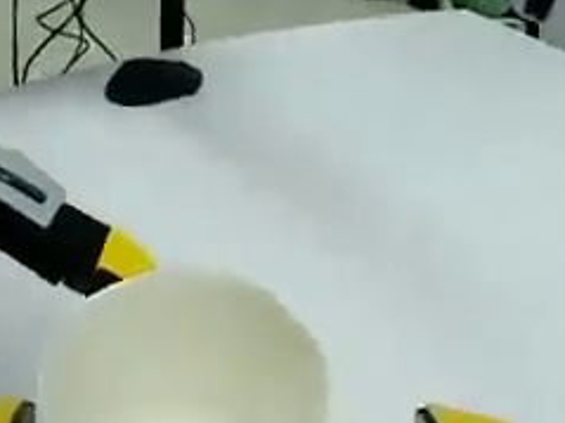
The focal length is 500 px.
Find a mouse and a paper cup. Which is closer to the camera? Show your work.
Mouse: pixel (140, 81), depth ~ 50.8 cm
Paper cup: pixel (183, 395), depth ~ 12.3 cm
Comparison: 12.3 < 50.8
Closer to the camera: paper cup
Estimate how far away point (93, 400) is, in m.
0.111
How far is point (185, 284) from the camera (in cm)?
14.0
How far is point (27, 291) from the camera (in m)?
0.284
